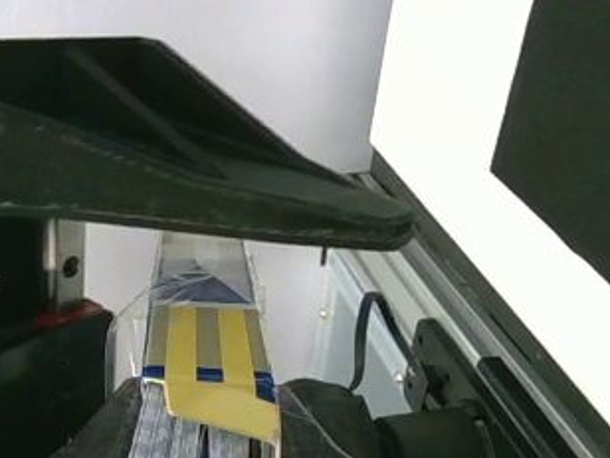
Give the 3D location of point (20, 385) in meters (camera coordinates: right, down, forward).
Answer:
(-0.071, 0.039, 0.186)

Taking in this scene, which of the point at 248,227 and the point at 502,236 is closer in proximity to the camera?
the point at 248,227

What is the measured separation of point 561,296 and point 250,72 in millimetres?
313

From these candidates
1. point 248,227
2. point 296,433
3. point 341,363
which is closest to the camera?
point 296,433

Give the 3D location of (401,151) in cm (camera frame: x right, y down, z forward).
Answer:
(6.6, -5.3, 56.7)

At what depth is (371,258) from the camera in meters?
0.627

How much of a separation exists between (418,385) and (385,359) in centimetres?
7.2

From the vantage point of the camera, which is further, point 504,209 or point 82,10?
point 82,10

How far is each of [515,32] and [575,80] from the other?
57 millimetres

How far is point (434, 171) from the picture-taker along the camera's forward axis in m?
0.523

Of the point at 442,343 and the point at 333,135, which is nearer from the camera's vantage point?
the point at 442,343

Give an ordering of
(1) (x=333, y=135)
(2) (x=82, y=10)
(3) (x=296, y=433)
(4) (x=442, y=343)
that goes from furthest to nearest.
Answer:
1. (1) (x=333, y=135)
2. (2) (x=82, y=10)
3. (4) (x=442, y=343)
4. (3) (x=296, y=433)

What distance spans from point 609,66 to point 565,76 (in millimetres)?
30

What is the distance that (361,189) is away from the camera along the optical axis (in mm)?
153

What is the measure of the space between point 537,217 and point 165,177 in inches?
12.46

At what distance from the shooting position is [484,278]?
470 mm

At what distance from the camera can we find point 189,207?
0.139m

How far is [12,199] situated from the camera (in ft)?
0.433

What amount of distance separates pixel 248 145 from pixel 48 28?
0.443 meters

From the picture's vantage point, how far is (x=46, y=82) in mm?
164

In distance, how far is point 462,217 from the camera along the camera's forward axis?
49.2cm

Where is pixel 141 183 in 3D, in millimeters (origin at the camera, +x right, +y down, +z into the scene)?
(-29, -8, 136)

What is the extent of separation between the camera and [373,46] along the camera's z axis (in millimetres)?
631
